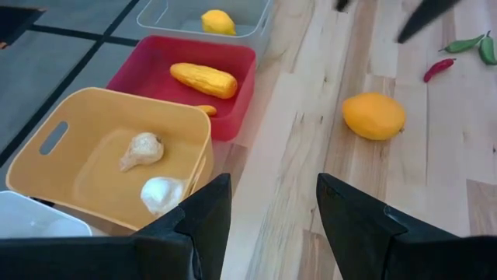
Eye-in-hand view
When laying out callouts, which side of the red chilli, right or left, is farther from the gripper?
Answer: right
Holding the red chilli still, which way must the gripper be shifted, left or right as the camera sees it, to end up at the red chilli?
Answer: right
